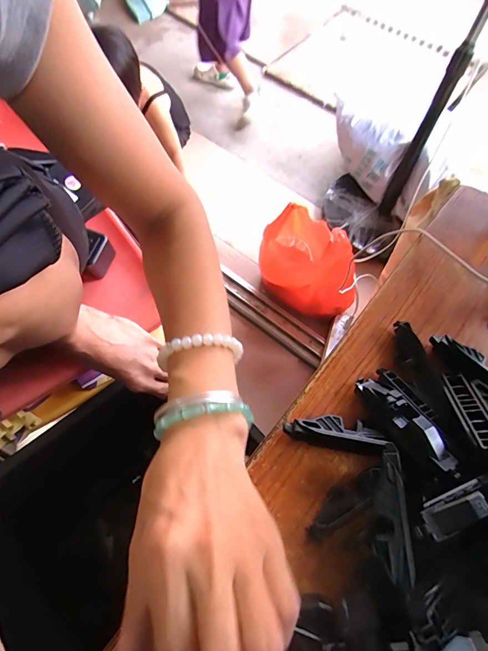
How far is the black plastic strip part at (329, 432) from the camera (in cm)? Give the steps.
Endpoints: (285, 423), (386, 444)
True size ~ 7.0 cm
Apparent size = sqrt((386 - 285)**2 + (444 - 423)**2) = 103 px
Focal length ~ 370 px
Depth = focal length * true size / apparent size = 370 * 7.0 / 103 = 25.1 cm
